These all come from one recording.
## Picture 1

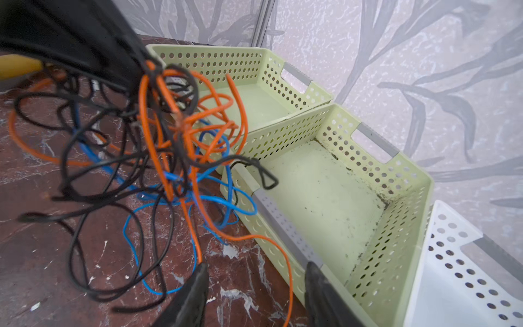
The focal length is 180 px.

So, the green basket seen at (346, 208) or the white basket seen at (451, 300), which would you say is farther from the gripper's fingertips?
The white basket.
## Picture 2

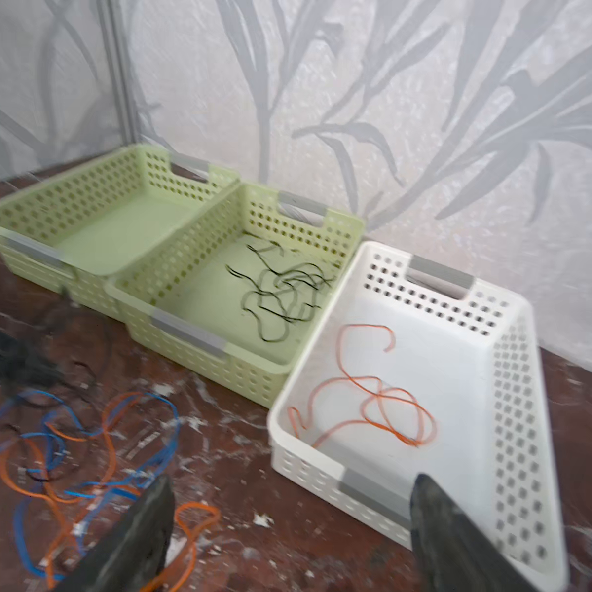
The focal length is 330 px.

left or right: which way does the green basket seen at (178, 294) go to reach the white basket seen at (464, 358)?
Right.
